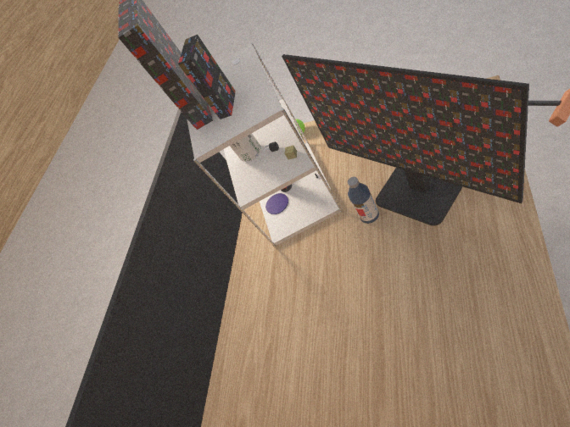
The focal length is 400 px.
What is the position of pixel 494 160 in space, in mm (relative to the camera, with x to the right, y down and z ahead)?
(461, -117, 876)

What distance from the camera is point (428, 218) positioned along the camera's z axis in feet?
3.764

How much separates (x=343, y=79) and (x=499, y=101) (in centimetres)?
36.1

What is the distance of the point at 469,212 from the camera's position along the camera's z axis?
1.115m

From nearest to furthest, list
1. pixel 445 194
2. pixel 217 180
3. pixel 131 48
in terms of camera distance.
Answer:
pixel 131 48 → pixel 445 194 → pixel 217 180

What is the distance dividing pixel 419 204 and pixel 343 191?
0.858 feet

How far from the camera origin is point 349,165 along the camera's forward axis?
4.571ft

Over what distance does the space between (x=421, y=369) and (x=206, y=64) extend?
2.919ft

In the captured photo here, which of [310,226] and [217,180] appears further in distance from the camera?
[217,180]

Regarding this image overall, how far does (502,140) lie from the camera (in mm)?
810

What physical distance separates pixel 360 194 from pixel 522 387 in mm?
591

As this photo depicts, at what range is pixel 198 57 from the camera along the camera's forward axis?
937mm

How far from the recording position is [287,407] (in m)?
1.042

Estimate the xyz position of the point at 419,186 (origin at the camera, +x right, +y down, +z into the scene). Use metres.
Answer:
(0.399, -0.079, 1.186)

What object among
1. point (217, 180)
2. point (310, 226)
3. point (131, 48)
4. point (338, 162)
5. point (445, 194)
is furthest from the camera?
point (217, 180)

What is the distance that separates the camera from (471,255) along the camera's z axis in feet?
3.440

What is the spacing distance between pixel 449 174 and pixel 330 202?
0.409 metres

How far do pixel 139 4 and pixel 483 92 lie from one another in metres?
0.779

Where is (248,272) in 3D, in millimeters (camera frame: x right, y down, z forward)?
(-117, 193, 1330)

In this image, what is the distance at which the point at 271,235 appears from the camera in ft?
4.434

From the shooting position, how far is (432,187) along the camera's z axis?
1.196 metres

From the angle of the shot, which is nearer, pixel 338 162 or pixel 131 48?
pixel 131 48

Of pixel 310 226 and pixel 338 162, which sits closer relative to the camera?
pixel 310 226
